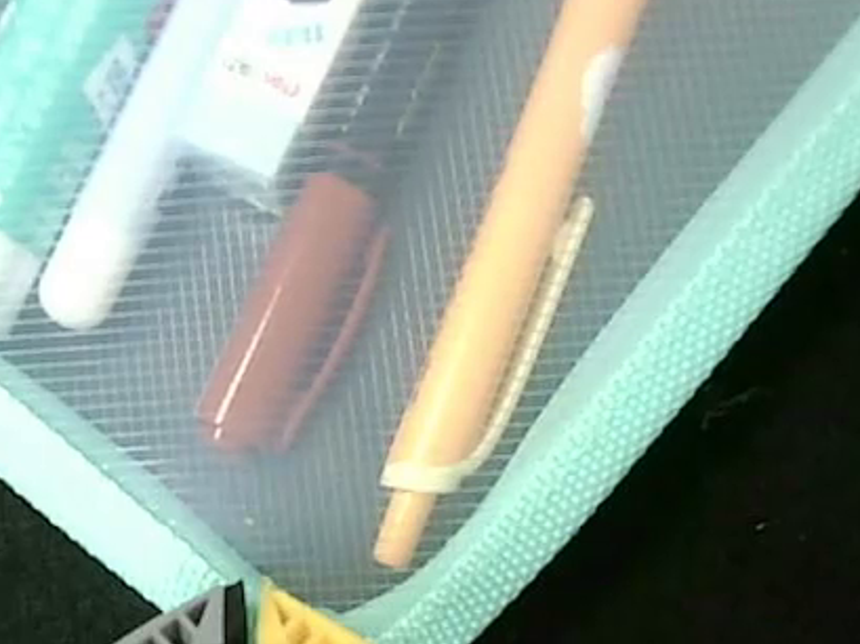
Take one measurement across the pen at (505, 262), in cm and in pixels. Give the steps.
Actual span ≈ 1.1 cm
Edges: (472, 249), (538, 275)
Span in pixels = √((538 − 472)² + (275 − 249)²) = 71 px
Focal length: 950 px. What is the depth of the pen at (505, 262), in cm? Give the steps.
Depth = focal length × actual span ÷ span in pixels = 950 × 1.1 ÷ 71 = 14.7 cm
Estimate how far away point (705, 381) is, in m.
0.141
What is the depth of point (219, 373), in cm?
14.5
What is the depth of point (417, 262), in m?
0.145
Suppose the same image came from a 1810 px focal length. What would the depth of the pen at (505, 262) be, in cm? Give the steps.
Depth = focal length × actual span ÷ span in pixels = 1810 × 1.1 ÷ 71 = 28.0 cm
